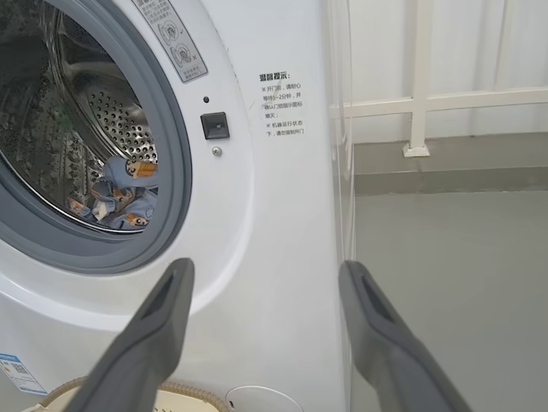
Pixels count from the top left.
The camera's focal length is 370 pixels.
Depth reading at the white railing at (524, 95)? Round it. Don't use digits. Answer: ninety-seven centimetres
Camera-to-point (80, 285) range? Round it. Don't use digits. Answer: forty-four centimetres
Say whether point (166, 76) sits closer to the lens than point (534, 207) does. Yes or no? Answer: yes
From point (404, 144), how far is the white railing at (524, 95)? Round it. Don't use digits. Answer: thirty-three centimetres
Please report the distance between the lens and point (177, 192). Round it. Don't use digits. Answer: thirty-four centimetres
